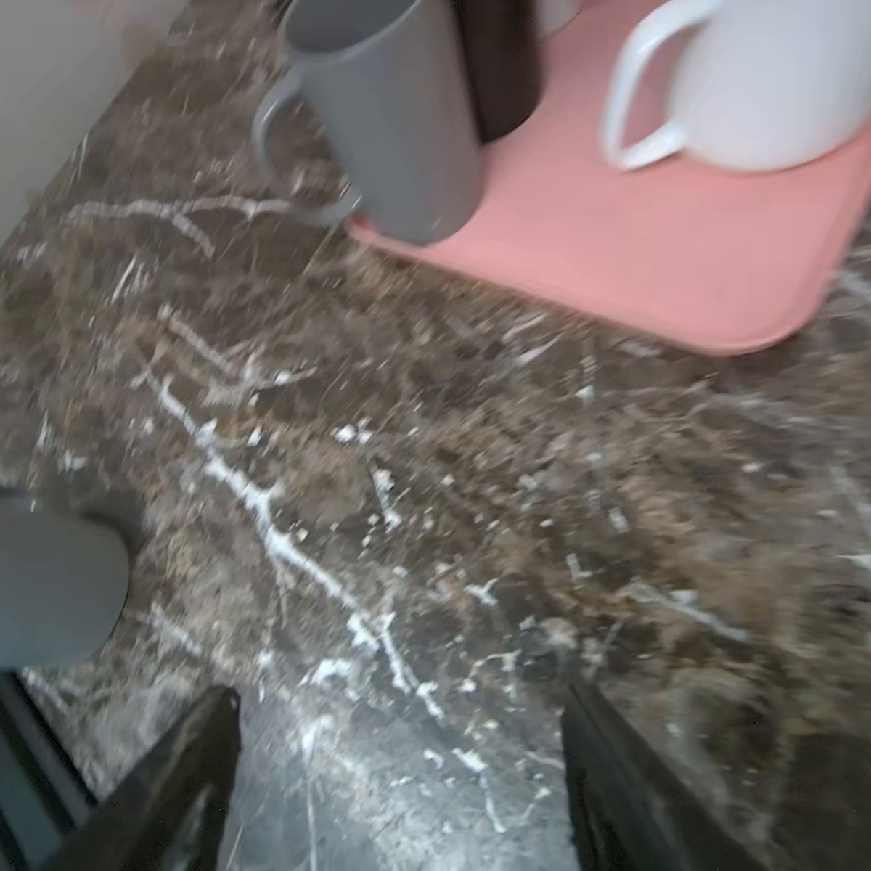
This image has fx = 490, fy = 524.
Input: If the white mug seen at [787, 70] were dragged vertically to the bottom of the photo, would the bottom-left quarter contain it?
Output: no
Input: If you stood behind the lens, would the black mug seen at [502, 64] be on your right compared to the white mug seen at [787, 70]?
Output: no
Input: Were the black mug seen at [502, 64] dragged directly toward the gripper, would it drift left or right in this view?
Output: left
